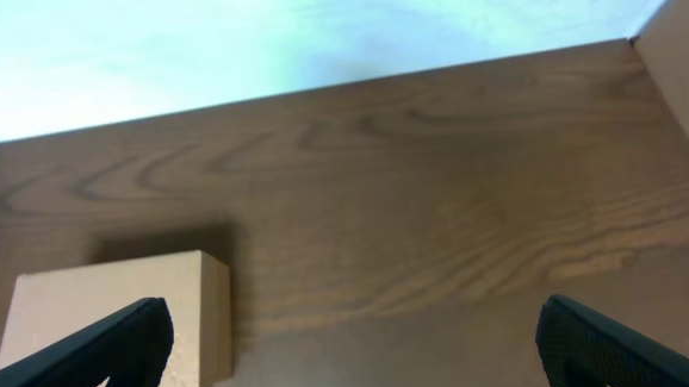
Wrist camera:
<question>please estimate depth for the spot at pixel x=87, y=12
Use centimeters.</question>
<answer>About 42.2 centimeters.</answer>
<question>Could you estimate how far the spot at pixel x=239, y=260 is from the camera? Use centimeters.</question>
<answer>About 51.5 centimeters.</answer>
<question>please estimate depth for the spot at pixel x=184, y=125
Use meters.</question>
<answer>About 0.598 meters.</answer>
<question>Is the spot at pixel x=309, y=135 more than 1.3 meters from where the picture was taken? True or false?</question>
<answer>False.</answer>
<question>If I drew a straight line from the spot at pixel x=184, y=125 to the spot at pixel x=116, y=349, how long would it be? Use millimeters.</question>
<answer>About 576 millimeters.</answer>
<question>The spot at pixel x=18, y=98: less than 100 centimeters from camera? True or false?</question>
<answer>True.</answer>
